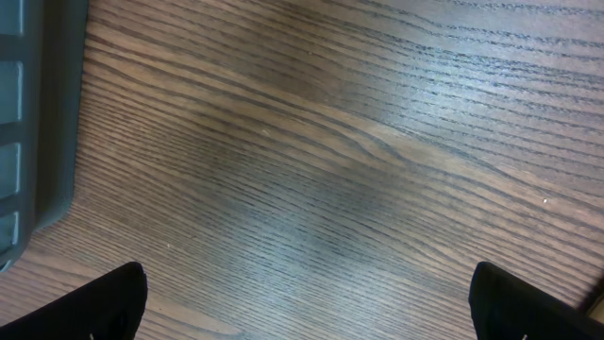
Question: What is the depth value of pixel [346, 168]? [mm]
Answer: around 171 millimeters

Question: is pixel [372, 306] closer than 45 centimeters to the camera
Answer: yes

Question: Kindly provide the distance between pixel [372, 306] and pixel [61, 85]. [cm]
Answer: around 22.3 centimeters

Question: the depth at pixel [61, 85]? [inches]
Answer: around 6.6 inches

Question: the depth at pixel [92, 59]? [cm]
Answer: around 17.4 centimeters

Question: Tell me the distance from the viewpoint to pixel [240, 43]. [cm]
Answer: around 16.0 centimeters

